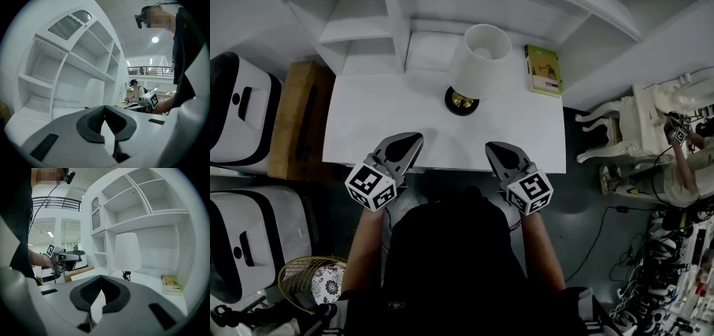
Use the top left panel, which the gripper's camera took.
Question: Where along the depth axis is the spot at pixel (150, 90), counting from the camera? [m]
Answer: approximately 2.895 metres

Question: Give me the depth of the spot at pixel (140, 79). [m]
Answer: approximately 3.370 metres

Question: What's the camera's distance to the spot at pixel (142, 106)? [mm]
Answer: approximately 195 millimetres

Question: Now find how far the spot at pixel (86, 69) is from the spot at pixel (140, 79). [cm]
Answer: approximately 409.9 centimetres

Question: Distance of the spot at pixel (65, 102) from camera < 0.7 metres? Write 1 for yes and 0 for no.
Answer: 1

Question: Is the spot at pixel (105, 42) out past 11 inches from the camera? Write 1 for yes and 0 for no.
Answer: 1

